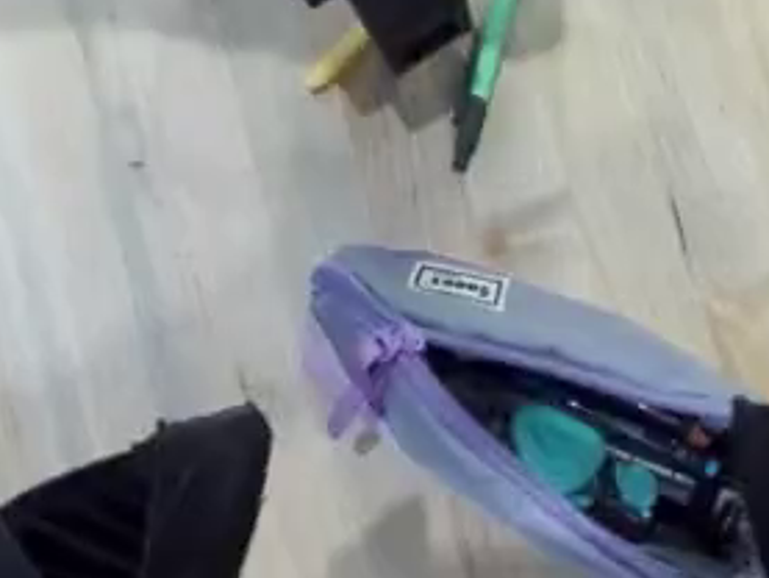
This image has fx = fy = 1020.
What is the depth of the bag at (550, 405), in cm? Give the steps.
Physical size ≈ 8.9 cm
Edge pixels: (494, 514), (599, 312)
Apparent size = √((599 − 494)² + (514 − 312)²) = 228 px
Distance from the camera = focal length × physical size ÷ apparent size = 1020 × 8.9 ÷ 228 = 39.8 cm
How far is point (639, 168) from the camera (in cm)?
47.1
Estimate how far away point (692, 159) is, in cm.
47.2
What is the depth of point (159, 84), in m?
0.470
